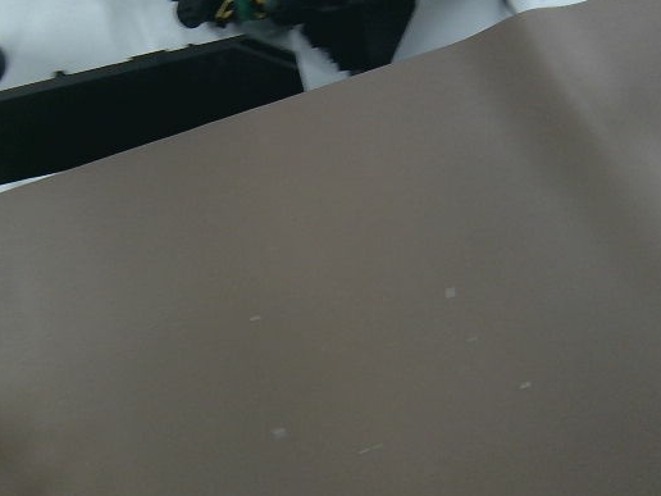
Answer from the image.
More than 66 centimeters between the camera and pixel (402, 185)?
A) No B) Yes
A

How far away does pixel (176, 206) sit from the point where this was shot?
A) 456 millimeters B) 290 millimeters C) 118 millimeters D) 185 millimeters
A

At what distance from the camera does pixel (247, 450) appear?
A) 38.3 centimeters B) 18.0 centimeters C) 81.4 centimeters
A

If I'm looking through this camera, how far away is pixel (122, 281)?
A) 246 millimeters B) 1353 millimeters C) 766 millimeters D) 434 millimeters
D

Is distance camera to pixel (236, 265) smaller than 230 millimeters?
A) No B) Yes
A

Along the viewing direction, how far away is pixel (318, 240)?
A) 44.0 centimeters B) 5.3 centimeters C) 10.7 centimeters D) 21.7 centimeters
A

